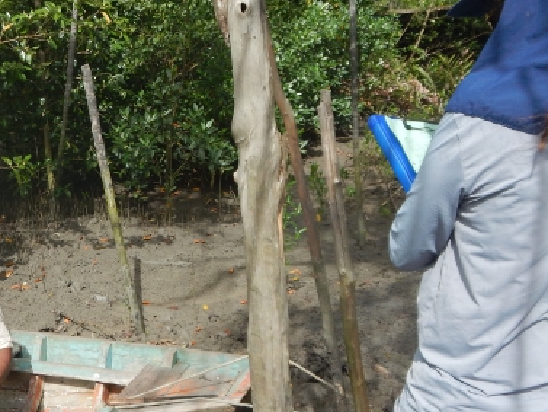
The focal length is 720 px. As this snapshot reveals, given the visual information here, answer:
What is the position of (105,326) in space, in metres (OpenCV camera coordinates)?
(-1.39, 0.99, 5.86)

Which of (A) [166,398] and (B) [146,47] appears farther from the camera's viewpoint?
(B) [146,47]

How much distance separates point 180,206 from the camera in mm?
8691

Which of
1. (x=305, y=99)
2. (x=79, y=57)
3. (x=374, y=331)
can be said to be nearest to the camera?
(x=374, y=331)

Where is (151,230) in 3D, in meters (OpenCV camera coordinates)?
(-1.36, 0.27, 7.95)

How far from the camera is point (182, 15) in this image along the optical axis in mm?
7708

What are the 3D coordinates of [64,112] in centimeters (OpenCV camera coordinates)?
(-214, -95, 723)

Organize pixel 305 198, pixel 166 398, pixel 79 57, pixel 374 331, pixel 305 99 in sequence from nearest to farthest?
pixel 305 198, pixel 166 398, pixel 374 331, pixel 79 57, pixel 305 99

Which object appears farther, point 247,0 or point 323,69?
point 323,69

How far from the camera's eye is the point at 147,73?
804 cm

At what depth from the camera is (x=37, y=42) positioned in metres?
6.84

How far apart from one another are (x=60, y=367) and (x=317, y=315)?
2.26 metres

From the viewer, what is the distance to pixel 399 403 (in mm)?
1678

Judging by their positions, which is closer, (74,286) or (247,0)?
(247,0)

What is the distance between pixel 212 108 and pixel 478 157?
277 inches

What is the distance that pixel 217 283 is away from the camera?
6.67m

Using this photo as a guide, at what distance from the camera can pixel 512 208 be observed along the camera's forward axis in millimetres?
1422

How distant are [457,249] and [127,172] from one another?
702 cm

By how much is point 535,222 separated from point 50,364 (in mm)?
3589

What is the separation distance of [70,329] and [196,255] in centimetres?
183

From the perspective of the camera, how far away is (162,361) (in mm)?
4271

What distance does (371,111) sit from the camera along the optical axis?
33.2ft

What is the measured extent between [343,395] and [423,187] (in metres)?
2.51
